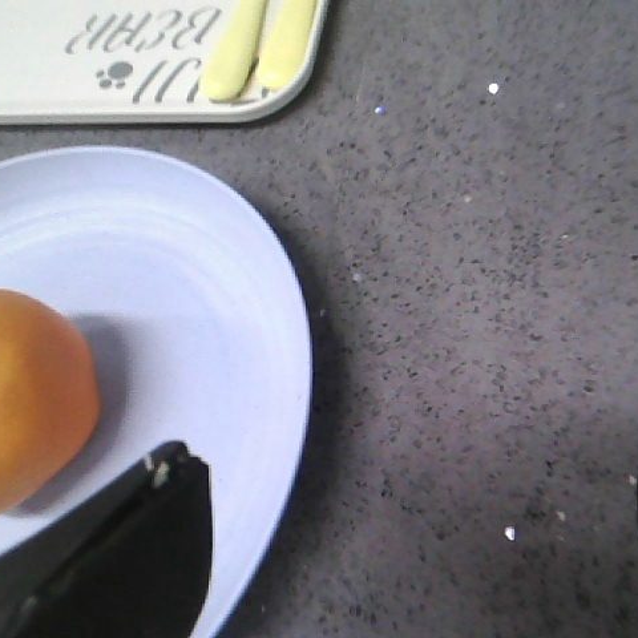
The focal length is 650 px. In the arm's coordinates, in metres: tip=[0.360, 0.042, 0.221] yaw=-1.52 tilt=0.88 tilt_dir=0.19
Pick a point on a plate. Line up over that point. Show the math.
Plate: at (176, 279)
Spot straight below the gripper: (479, 563)
Offset right in the picture ≈ -0.114 m
Offset up in the picture ≈ 0.111 m
Picture right, in the arm's axes = (cos(yaw), sin(yaw)) = (cos(-1.52), sin(-1.52)) = (0.051, -0.999)
Picture up, in the arm's axes = (-sin(yaw), cos(yaw)) = (0.999, 0.051)
Move = offset right × picture right + offset up × picture up = -0.114 × (0.051, -0.999) + 0.111 × (0.999, 0.051) = (0.105, 0.120) m
Goal = tip + move = (0.360, 0.042) + (0.105, 0.120) = (0.465, 0.162) m
Distance to move = √(0.105² + 0.120²) = 0.159 m
Lined up before moving (within 0.02 m)? 0.159 ≥ 0.02, so no
